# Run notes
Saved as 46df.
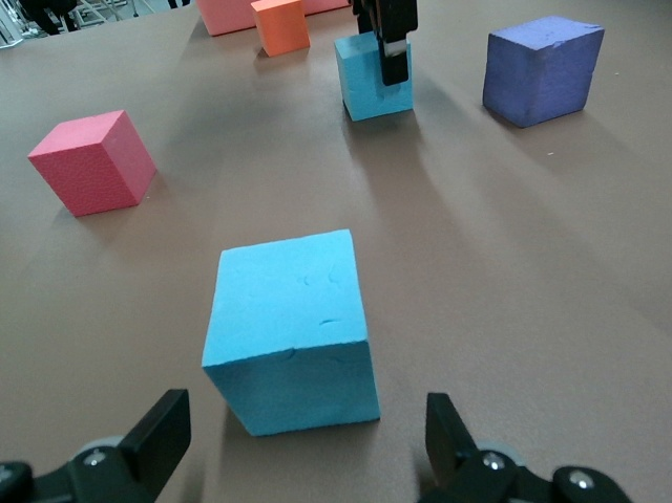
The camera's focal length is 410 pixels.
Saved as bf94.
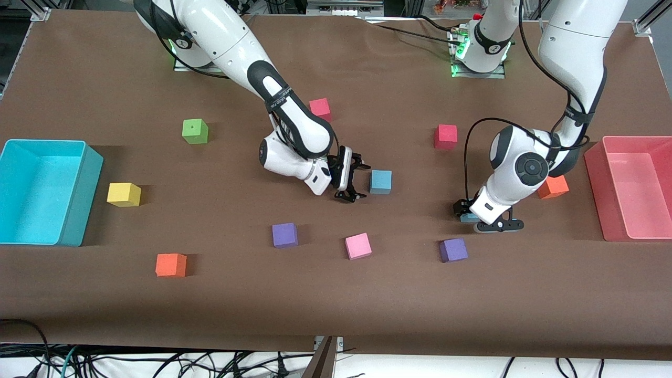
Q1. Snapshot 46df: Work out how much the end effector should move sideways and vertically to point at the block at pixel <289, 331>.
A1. Shift it 7 millimeters left and 33 millimeters up.

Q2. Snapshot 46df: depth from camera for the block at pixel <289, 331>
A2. I'd say 147 millimeters.

